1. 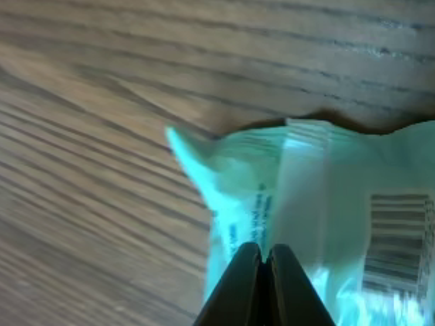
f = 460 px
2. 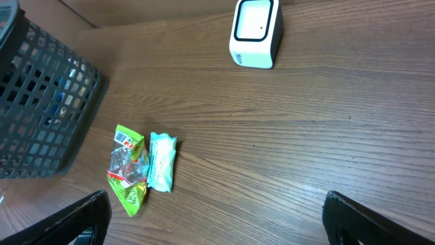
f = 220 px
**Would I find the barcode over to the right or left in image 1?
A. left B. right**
B. right

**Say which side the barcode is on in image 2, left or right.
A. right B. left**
B. left

